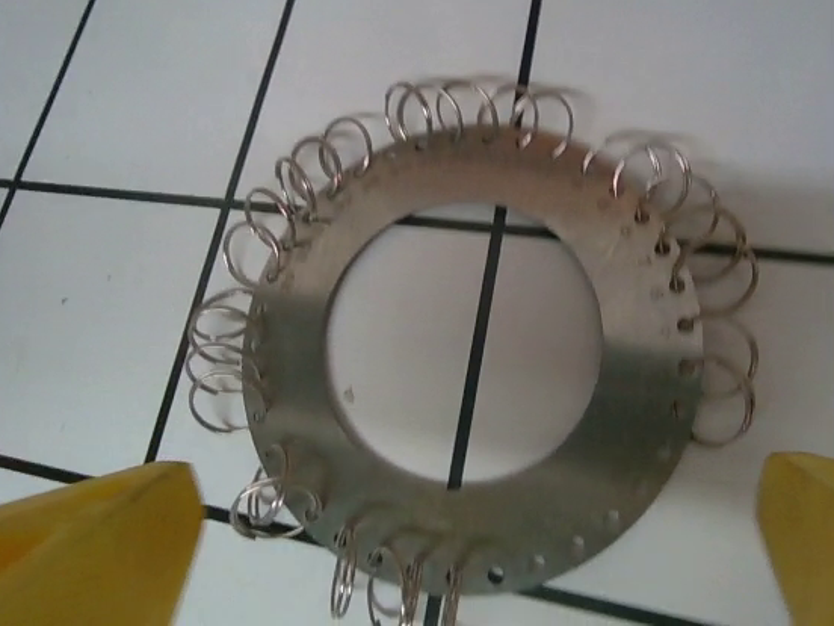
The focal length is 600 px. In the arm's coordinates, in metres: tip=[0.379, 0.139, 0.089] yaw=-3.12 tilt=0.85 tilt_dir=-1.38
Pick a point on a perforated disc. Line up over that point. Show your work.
Perforated disc: pixel (526, 526)
Spot straight below the gripper: (529, 494)
Offset right in the picture ≈ -0.001 m
Offset up in the picture ≈ -0.008 m
Picture right, in the arm's axes = (cos(yaw), sin(yaw)) = (cos(-3.12), sin(-3.12)) = (-1.000, -0.022)
Picture up, in the arm's axes = (-sin(yaw), cos(yaw)) = (0.022, -1.000)
Move = offset right × picture right + offset up × picture up = -0.001 × (-1.000, -0.022) + (-0.008) × (0.022, -1.000) = (0.001, 0.008) m
New position = tip + move = (0.379, 0.139) + (0.001, 0.008) = (0.380, 0.147) m
Distance to move = √(0.001² + 0.008²) = 0.008 m
Lined up before the move (within 0.02 m)? 0.008 < 0.02, so yes
